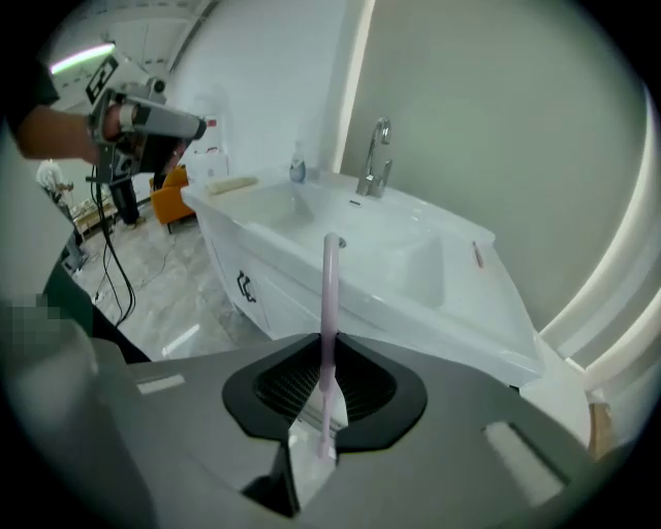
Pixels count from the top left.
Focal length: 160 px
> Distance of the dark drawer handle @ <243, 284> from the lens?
I'd say 49.1 cm.
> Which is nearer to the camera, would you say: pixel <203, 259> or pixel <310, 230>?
The nearer one is pixel <310, 230>.
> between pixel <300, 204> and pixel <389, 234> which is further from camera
I'd go with pixel <300, 204>.
